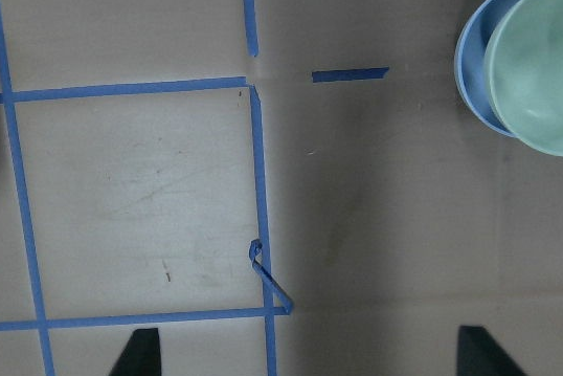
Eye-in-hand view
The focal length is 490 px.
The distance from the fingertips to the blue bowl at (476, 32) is 340 millimetres.
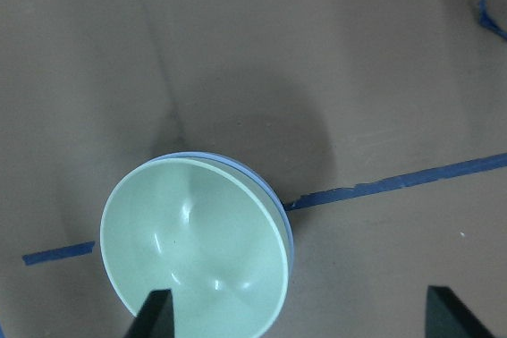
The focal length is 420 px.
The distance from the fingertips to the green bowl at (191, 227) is 190 millimetres.
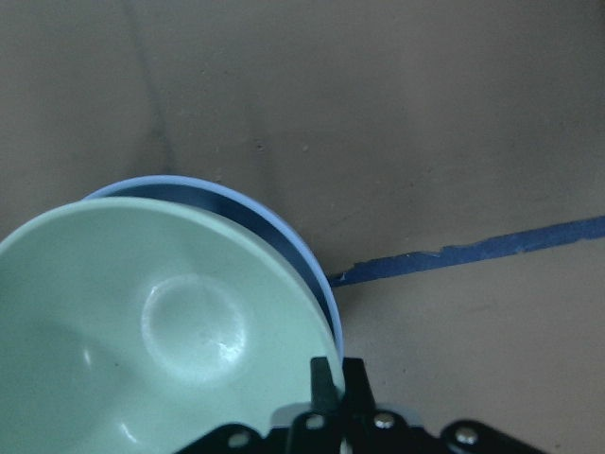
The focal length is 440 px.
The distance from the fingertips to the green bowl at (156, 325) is 93 millimetres.
